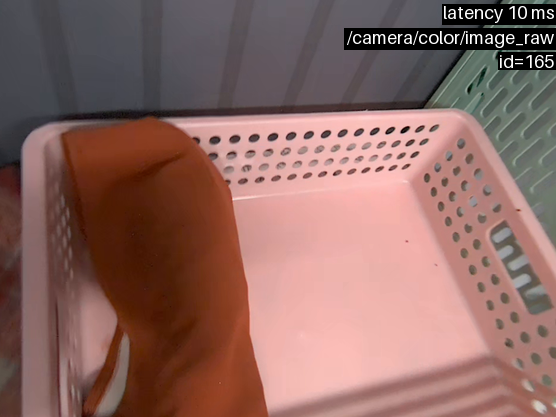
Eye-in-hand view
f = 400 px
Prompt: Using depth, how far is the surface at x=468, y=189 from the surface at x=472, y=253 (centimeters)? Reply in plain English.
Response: Measured point to point, the surface at x=468, y=189 and the surface at x=472, y=253 are 4.9cm apart.

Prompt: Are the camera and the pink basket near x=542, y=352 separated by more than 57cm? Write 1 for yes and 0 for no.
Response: 0

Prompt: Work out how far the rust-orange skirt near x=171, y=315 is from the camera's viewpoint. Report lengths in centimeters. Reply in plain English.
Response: As far as I can tell, the rust-orange skirt near x=171, y=315 is 21.1cm from the camera.

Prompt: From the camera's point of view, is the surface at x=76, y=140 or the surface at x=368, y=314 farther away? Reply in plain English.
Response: For the surface at x=368, y=314 versus the surface at x=76, y=140, the deeper object is the surface at x=368, y=314.

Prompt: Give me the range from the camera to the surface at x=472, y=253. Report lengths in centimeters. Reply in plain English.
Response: The distance from the camera to the surface at x=472, y=253 is 34.1cm.

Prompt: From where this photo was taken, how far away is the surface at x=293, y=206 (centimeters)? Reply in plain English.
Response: The camera is separated from the surface at x=293, y=206 by 35.2cm.

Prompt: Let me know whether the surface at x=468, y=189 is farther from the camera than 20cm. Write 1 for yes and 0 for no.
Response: 1

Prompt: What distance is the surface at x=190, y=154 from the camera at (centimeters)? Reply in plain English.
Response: The range from the camera to the surface at x=190, y=154 is 25.8cm.

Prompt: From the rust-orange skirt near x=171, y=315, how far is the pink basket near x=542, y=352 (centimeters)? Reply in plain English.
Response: The straight-line distance between the rust-orange skirt near x=171, y=315 and the pink basket near x=542, y=352 is 26.0cm.

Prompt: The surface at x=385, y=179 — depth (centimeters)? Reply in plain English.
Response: Seen from the camera, the surface at x=385, y=179 lies at a depth of 38.7cm.

